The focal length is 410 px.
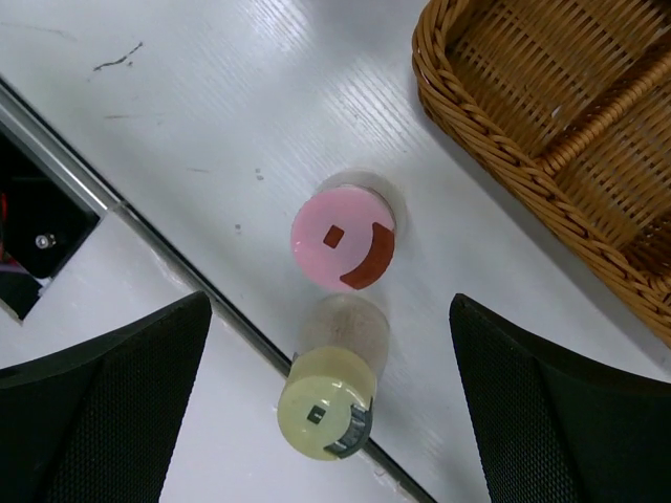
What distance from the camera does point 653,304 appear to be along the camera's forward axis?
0.216 meters

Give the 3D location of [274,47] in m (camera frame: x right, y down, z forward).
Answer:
(-0.046, -0.131, 0.267)

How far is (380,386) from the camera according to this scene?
0.306 metres

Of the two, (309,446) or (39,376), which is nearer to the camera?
(39,376)

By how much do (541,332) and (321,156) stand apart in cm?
19.5

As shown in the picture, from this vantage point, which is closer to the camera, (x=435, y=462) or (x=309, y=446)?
(x=309, y=446)

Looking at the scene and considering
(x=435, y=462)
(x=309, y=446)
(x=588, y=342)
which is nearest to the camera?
(x=309, y=446)

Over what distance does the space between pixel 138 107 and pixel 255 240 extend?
0.123 metres

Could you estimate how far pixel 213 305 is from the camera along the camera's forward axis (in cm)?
30.4

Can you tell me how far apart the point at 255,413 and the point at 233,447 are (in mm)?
38

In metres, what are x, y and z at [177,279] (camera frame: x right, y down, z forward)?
(-0.122, 0.022, 0.299)

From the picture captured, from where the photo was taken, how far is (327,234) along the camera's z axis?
0.180 metres

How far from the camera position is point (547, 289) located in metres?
0.279

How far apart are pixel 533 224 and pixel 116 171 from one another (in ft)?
0.962

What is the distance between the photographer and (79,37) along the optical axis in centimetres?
27.9

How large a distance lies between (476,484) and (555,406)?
0.956 ft

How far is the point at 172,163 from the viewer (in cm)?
29.0

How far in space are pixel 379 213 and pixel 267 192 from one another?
0.131 metres

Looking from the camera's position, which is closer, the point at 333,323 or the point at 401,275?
the point at 333,323

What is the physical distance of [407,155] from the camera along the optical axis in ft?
0.892

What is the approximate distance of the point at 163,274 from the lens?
300mm

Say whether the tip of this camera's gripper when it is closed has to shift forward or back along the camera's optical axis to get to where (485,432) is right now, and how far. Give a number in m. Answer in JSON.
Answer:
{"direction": "back", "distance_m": 0.039}

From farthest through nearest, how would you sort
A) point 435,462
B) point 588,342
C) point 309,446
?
point 435,462 > point 588,342 > point 309,446

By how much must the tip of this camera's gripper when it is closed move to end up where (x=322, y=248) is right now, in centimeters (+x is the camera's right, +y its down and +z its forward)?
(-0.4, -1.9, 3.3)

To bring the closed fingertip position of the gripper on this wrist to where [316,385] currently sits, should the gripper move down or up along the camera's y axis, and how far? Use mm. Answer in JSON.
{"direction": "down", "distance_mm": 46}

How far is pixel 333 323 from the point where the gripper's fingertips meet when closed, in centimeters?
11.4

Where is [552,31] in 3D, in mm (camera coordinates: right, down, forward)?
(124, -129, 243)
